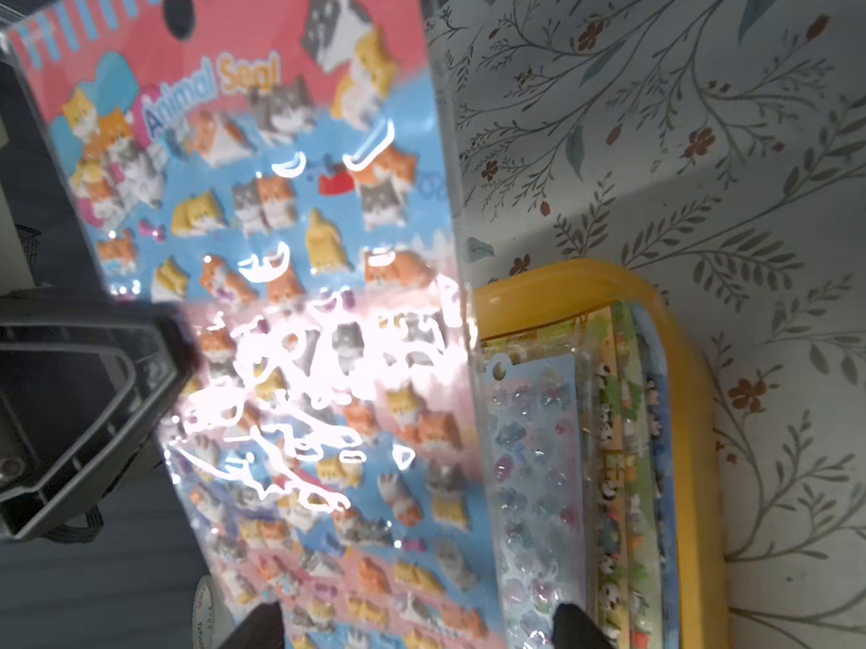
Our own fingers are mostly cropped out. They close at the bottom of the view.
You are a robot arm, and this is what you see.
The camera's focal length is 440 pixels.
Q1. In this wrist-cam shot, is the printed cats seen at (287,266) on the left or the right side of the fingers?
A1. Left

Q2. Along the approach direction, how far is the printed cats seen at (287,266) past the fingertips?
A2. Around 38 millimeters

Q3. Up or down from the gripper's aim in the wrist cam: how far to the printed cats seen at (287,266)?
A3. Up: 64 millimeters

